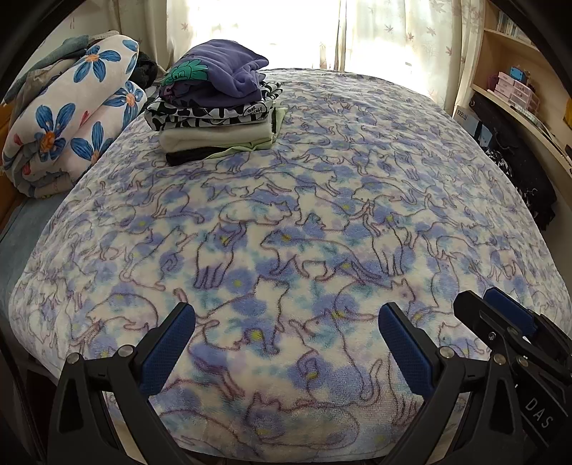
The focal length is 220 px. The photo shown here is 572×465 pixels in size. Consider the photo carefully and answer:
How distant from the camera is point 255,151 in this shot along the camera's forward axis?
0.476 metres

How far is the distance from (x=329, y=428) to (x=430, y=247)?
0.310m

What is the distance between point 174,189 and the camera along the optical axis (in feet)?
1.273

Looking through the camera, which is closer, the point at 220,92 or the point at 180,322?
the point at 180,322

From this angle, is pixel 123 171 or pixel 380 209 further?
pixel 123 171

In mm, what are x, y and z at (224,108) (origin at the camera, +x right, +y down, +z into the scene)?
(-129, -285, 394)

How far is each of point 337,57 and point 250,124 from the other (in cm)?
108.6

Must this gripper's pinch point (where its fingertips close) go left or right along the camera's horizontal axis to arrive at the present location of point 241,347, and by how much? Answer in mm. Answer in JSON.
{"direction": "left", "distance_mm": 47}

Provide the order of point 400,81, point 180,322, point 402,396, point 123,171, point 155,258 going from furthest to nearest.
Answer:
1. point 400,81
2. point 123,171
3. point 155,258
4. point 402,396
5. point 180,322

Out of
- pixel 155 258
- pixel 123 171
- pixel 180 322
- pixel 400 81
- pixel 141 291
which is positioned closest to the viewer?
pixel 180 322

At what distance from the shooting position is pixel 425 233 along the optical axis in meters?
0.333

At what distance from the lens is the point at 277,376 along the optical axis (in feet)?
0.638

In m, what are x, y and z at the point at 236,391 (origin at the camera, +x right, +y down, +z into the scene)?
(-0.049, 0.149, 0.181)

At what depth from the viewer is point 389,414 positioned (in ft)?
0.522

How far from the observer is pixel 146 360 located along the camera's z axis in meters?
0.064

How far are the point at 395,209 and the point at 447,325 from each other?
22.6 centimetres

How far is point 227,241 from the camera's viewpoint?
316mm

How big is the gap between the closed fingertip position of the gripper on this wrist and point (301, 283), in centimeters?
14.6

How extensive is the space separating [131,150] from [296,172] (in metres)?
0.519

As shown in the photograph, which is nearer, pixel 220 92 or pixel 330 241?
pixel 330 241

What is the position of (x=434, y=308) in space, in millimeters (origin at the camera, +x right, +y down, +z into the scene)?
(206, 90, 242)

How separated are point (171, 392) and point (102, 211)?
0.402 m

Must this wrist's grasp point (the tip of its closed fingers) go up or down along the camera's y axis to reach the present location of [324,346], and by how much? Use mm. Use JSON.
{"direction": "down", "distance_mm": 79}

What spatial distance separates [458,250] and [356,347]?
0.274 m

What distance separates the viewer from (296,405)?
0.566 ft

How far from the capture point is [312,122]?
55.1 cm

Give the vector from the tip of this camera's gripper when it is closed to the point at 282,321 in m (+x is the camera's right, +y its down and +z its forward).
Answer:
(-0.003, 0.056, 0.111)
